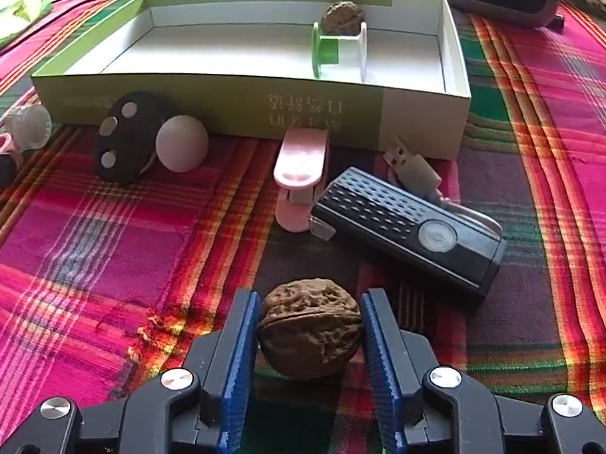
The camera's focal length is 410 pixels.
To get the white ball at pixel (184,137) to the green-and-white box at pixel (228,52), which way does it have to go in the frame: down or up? up
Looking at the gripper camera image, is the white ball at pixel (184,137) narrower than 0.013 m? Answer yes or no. no
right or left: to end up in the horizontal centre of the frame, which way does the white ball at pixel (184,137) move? right
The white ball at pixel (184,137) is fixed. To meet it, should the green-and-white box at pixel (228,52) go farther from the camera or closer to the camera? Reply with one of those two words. closer
